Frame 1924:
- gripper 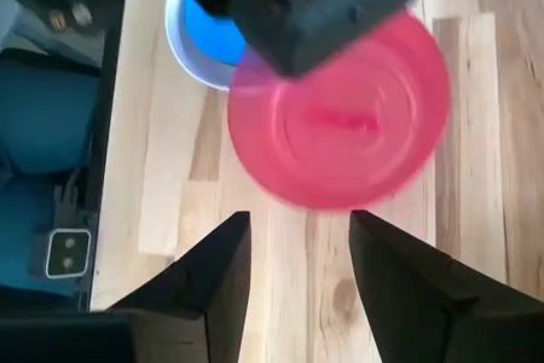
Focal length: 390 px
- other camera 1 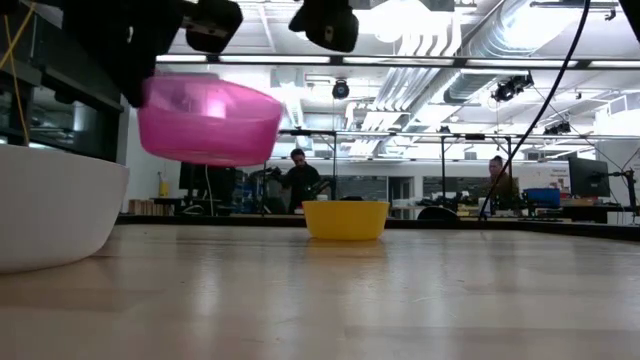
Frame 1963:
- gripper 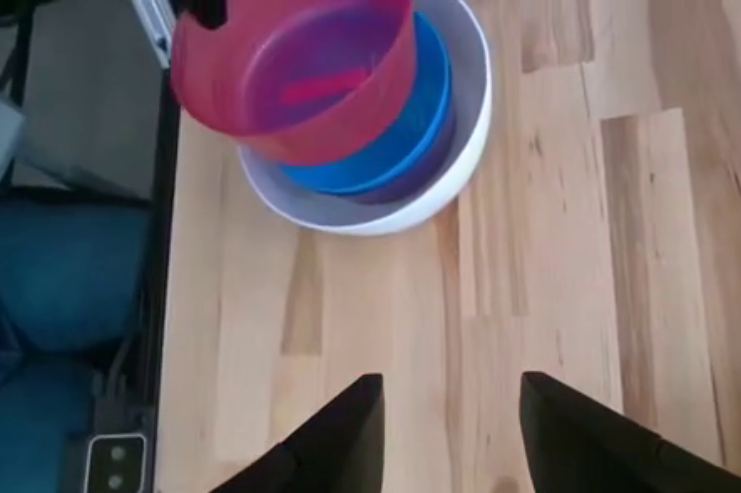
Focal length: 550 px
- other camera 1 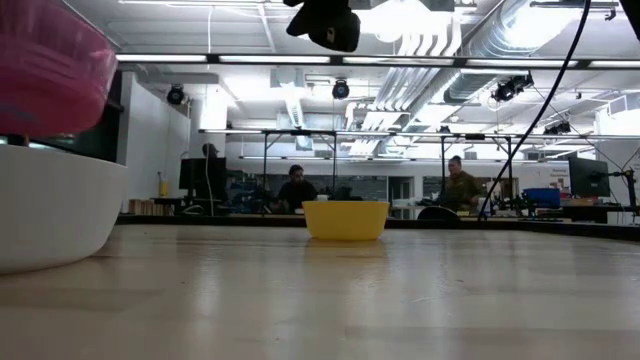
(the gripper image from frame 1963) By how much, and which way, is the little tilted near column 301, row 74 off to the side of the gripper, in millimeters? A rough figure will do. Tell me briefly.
Just about 69 mm left.
